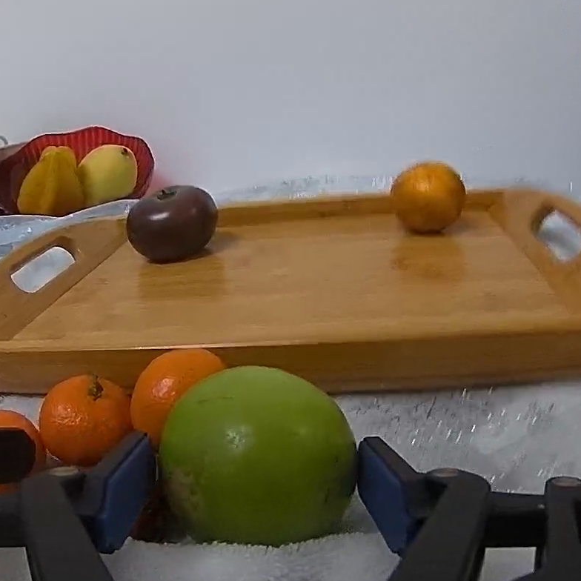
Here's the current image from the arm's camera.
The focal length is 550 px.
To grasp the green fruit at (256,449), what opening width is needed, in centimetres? 4.8 centimetres
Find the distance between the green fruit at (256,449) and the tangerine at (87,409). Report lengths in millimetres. 98 millimetres
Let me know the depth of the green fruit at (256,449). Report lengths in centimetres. 11.9 centimetres
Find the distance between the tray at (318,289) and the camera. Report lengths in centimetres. 30.1 centimetres
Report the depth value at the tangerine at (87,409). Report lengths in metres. 0.194 metres
